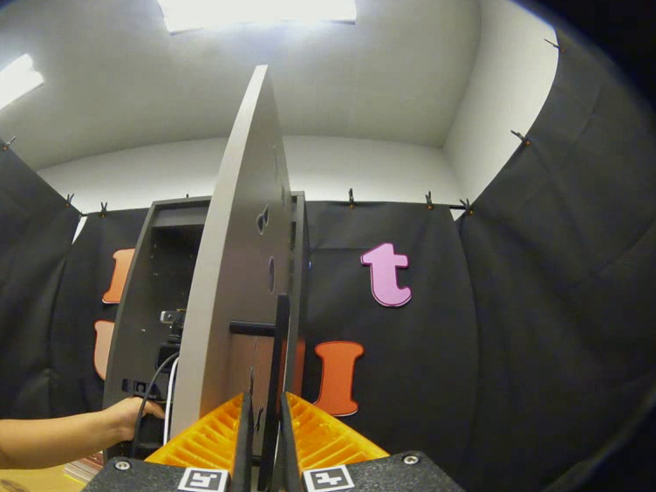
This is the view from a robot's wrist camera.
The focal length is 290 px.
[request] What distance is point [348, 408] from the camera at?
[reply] About 853 mm.
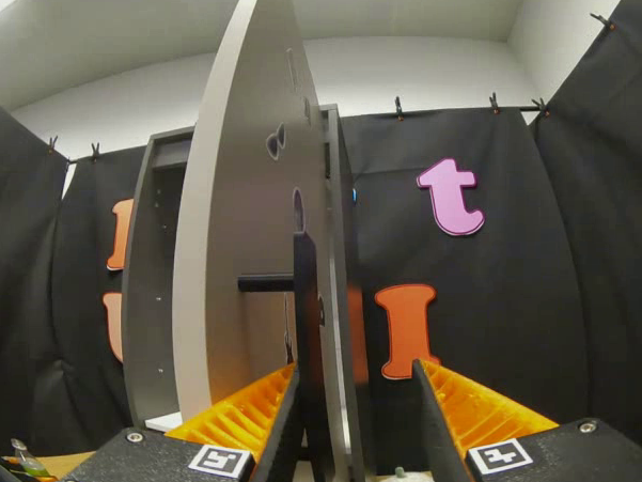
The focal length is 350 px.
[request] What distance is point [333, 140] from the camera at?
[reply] About 639 mm.
